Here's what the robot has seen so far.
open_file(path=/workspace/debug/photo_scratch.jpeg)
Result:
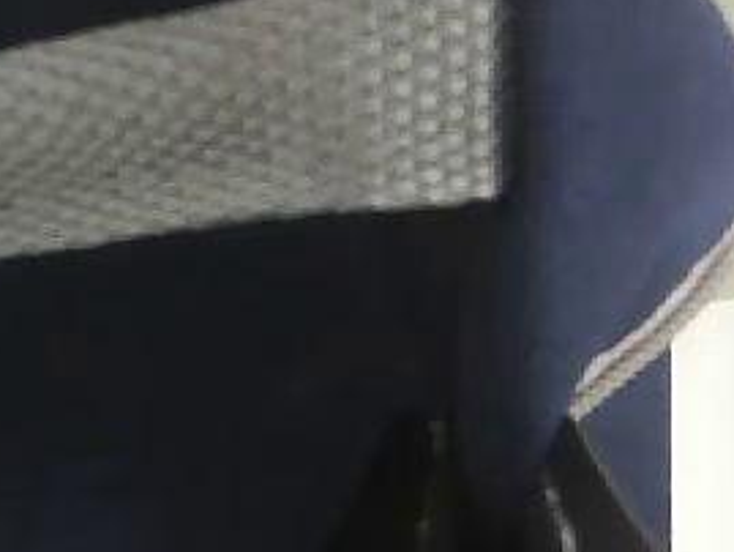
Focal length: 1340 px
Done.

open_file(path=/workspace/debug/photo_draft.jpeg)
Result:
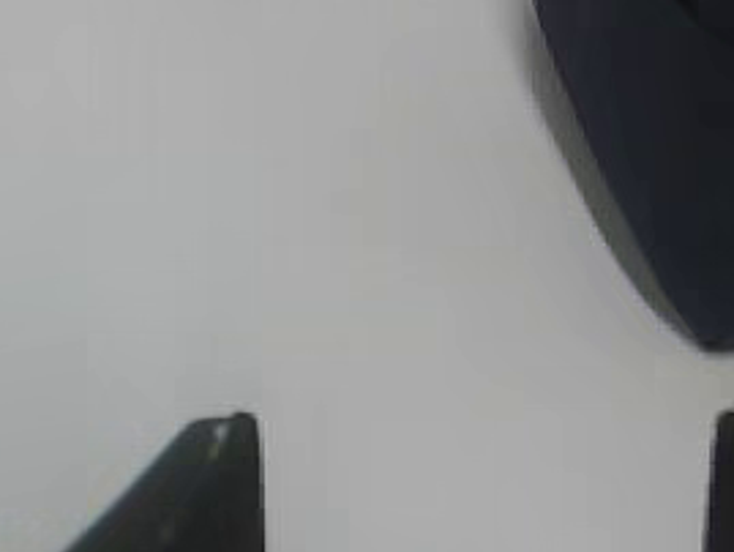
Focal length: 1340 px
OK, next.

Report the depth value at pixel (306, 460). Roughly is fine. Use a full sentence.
The camera is separated from pixel (306, 460) by 42 centimeters.
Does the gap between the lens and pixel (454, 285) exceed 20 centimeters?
yes
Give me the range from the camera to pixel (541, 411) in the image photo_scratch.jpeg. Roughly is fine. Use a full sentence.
The camera sees pixel (541, 411) in the image photo_scratch.jpeg at a depth of 10 centimeters.
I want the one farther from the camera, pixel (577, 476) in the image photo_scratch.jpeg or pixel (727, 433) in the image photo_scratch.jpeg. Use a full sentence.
Of pixel (577, 476) in the image photo_scratch.jpeg and pixel (727, 433) in the image photo_scratch.jpeg, the one sitting further away is pixel (727, 433) in the image photo_scratch.jpeg.
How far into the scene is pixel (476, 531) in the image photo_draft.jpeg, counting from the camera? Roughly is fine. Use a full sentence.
Pixel (476, 531) in the image photo_draft.jpeg lies at roughly 40 centimeters from the camera.
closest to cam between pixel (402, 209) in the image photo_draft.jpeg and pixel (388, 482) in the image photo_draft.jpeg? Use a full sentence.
Depth-wise, of pixel (402, 209) in the image photo_draft.jpeg and pixel (388, 482) in the image photo_draft.jpeg, the nearer is pixel (388, 482) in the image photo_draft.jpeg.
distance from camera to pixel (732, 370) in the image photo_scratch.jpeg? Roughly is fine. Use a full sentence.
The z-distance from the camera to pixel (732, 370) in the image photo_scratch.jpeg is 55 centimeters.
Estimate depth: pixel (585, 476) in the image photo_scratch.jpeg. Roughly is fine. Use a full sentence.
Pixel (585, 476) in the image photo_scratch.jpeg appears at a camera distance of 10 centimeters.
